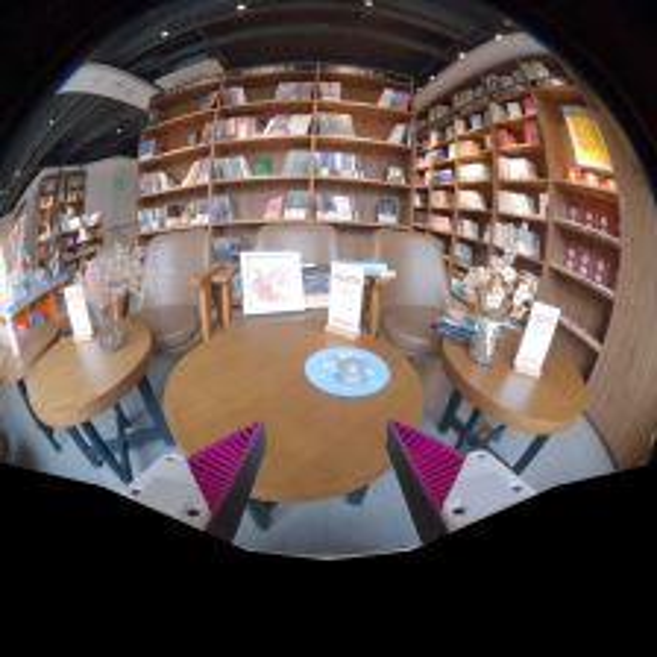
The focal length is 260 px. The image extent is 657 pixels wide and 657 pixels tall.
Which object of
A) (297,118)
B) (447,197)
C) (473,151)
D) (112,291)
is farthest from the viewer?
(447,197)

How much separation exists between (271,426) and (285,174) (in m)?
2.01

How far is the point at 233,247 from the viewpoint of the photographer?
204.6 centimetres

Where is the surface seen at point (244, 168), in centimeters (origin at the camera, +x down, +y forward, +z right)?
(-133.5, 177.3, -70.4)

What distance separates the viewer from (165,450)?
807mm

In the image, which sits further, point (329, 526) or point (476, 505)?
point (329, 526)

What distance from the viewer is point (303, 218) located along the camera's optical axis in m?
2.00

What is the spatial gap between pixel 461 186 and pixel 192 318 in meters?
3.26

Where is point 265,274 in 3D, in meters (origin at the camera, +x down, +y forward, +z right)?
(-0.244, 1.138, -0.290)

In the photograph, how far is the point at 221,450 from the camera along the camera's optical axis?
0.364ft

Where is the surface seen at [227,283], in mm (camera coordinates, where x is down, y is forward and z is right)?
(-197, 1069, -450)

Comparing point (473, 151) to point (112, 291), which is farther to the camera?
point (473, 151)

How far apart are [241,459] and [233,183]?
2401mm

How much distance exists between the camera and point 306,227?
1.31 meters

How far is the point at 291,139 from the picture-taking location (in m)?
1.68

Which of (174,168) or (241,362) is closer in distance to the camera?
(241,362)

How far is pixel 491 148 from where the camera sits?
177.2 centimetres

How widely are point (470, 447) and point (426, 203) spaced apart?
4.11 meters

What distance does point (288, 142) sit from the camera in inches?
68.87

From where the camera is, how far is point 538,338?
1.819ft

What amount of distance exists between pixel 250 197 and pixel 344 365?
2.14 meters

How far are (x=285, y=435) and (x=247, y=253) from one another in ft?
2.91

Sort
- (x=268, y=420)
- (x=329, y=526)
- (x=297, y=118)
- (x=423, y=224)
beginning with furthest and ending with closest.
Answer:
1. (x=423, y=224)
2. (x=297, y=118)
3. (x=329, y=526)
4. (x=268, y=420)
